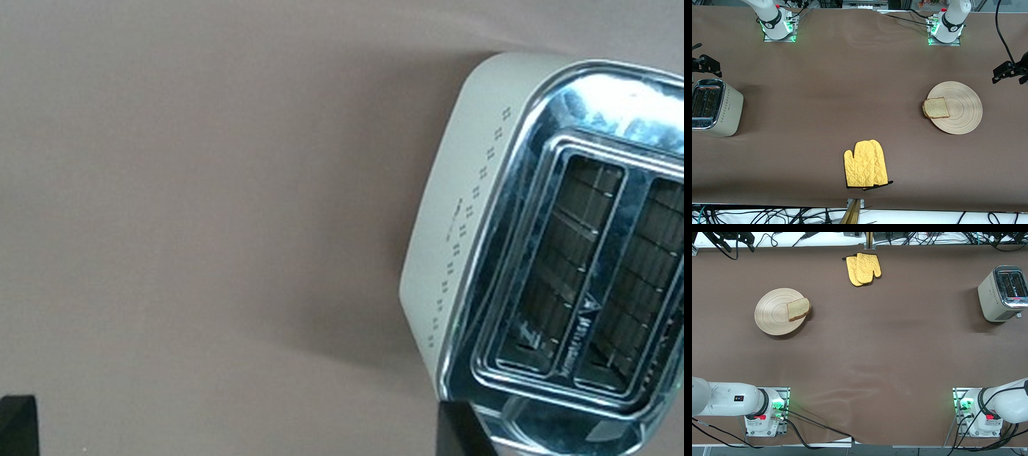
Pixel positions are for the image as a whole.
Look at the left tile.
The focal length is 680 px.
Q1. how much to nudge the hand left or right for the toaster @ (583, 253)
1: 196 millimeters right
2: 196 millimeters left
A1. 1

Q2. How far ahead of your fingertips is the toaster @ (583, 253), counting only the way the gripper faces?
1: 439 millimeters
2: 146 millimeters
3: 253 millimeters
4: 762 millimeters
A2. 3

